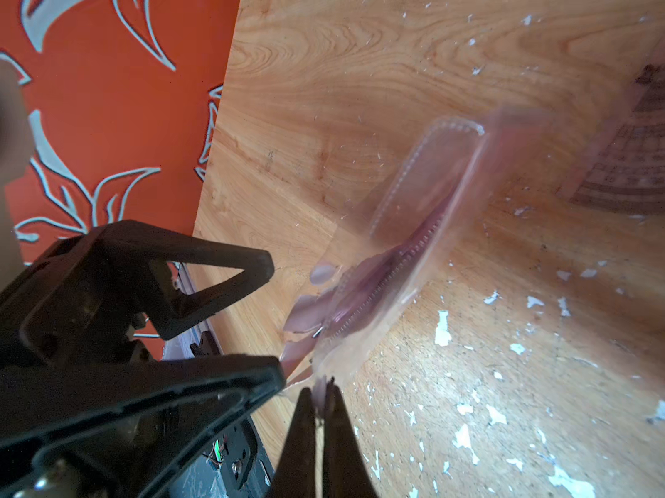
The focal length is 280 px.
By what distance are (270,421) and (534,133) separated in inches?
12.57

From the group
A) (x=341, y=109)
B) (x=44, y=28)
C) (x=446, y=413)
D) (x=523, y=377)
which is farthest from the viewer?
(x=44, y=28)

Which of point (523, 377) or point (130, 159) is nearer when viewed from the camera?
point (523, 377)

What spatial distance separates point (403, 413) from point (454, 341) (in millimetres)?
59

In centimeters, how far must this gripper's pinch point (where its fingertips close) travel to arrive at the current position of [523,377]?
10.5

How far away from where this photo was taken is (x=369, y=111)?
0.221m

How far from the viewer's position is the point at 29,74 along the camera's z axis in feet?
1.177

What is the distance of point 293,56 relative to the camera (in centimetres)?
30.5

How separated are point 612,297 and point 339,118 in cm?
20.8

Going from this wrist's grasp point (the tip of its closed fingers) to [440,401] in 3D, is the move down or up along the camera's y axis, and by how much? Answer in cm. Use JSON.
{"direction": "down", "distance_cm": 3.5}

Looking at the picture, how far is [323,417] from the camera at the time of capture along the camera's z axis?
0.086 metres

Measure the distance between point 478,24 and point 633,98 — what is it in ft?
0.286

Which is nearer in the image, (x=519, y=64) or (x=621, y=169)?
(x=621, y=169)

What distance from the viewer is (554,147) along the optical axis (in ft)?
0.443

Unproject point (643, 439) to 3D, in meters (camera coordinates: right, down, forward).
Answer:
(0.117, 0.067, 0.112)

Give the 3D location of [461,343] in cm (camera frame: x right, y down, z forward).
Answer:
(7.2, 4.9, 16.1)

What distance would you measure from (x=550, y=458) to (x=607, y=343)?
55 millimetres

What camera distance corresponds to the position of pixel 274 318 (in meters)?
0.304

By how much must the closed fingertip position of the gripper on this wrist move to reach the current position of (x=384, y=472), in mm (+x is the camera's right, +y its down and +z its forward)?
(38, 93, 97)

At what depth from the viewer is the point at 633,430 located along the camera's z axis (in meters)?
0.114

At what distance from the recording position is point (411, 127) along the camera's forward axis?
7.55 inches

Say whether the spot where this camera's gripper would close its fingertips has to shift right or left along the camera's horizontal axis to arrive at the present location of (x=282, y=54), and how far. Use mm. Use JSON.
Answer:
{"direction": "left", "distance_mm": 56}

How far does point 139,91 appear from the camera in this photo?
43.8 centimetres

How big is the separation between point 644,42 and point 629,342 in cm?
11.1

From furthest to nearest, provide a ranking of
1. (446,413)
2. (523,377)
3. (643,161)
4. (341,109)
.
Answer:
(341,109), (446,413), (523,377), (643,161)

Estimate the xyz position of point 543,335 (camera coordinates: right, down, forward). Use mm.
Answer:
(98, 37, 135)
